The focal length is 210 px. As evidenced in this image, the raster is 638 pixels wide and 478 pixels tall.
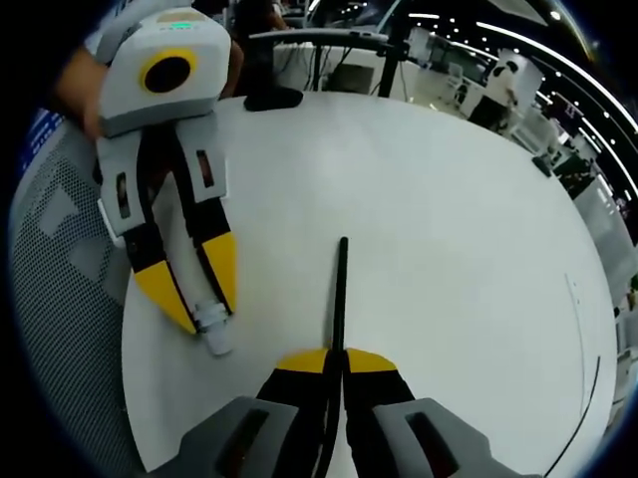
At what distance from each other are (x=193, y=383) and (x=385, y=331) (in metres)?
0.137

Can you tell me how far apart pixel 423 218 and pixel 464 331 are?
0.111 m

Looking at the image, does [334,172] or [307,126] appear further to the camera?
[307,126]

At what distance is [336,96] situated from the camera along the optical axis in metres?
0.341

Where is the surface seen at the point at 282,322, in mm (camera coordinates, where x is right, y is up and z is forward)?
(-30, -49, 128)

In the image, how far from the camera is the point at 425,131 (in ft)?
0.984

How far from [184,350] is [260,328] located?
0.060 meters

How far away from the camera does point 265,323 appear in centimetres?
12.7

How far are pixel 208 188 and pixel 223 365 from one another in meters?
0.111

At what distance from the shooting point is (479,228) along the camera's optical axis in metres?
0.194

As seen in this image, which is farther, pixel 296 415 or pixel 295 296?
pixel 295 296

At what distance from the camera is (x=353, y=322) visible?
13.3cm

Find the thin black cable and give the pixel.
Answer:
(340, 290)

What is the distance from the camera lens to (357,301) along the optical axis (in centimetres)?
14.1

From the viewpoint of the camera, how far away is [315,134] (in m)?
0.246

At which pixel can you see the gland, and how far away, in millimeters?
(212, 326), 108 millimeters

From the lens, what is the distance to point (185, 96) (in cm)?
7.2

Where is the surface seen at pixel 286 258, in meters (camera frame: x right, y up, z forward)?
(-0.031, -0.008, 0.153)

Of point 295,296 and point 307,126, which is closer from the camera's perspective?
point 295,296
